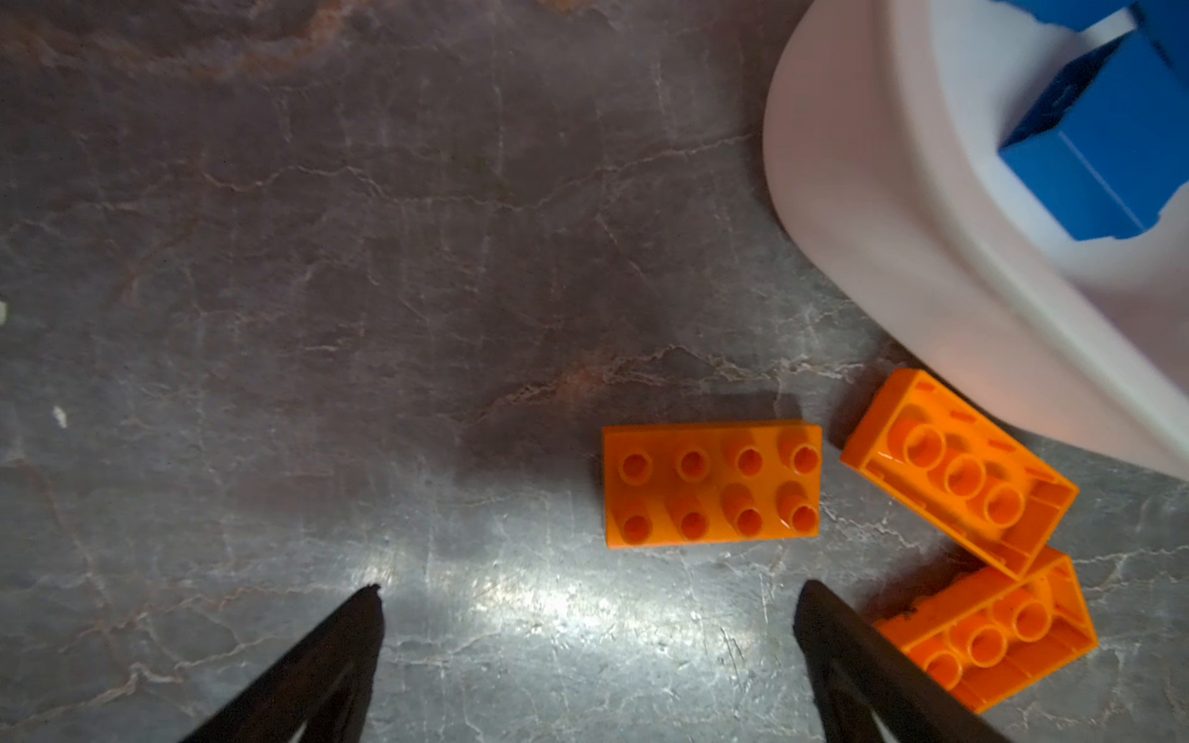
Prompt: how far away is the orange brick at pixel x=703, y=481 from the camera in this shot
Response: About 0.120m.

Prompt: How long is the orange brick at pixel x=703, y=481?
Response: About 0.064m.

